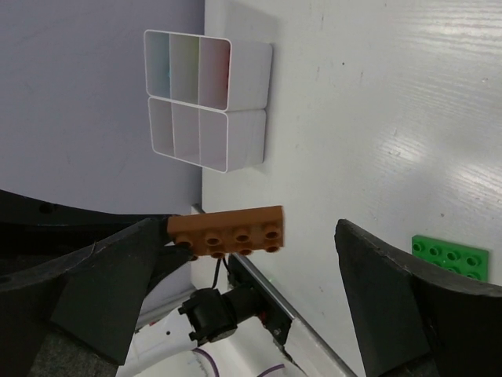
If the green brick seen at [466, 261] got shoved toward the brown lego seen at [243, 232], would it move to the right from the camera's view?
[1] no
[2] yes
1
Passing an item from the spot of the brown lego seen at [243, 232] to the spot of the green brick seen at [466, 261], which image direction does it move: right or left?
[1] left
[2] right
2
